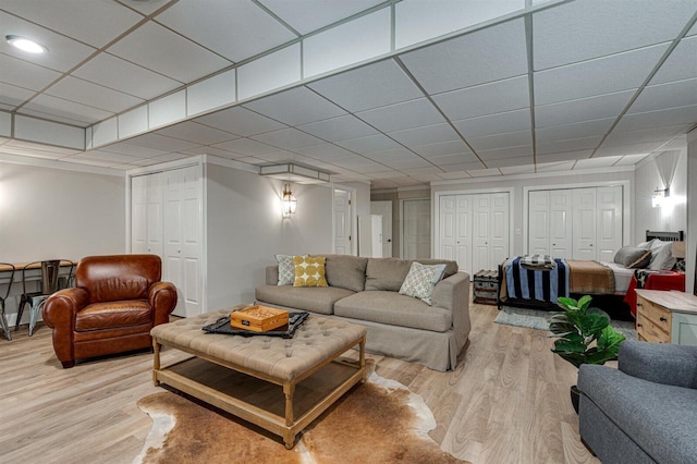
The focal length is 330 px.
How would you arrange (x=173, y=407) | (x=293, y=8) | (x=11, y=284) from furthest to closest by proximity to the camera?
(x=11, y=284) > (x=173, y=407) > (x=293, y=8)

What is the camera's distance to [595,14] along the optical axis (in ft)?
5.07

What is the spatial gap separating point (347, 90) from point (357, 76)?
222 mm

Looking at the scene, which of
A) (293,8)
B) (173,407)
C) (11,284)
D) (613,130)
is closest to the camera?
(293,8)

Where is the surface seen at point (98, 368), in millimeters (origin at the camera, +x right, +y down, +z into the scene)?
(-2223, 1216, 2898)

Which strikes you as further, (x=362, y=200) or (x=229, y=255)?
(x=362, y=200)

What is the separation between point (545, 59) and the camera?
75.9 inches

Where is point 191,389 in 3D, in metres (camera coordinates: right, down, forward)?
(-1.11, 1.11, 2.29)

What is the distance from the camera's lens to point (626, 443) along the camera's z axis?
1.44 m

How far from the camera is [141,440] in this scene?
190 cm

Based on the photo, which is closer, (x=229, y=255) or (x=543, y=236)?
(x=229, y=255)

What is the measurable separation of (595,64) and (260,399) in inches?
121

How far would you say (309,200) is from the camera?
617 centimetres

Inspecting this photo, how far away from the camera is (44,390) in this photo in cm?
252

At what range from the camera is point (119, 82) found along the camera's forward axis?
264 centimetres

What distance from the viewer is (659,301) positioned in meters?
2.68

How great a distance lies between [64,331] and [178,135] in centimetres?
208

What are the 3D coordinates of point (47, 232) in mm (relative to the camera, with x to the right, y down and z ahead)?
(-4245, 8, 4594)

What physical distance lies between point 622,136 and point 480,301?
9.54 feet

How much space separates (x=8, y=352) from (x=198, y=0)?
13.0 ft

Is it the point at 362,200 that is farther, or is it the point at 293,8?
the point at 362,200

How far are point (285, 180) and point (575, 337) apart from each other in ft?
14.5

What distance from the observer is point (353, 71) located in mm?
2043
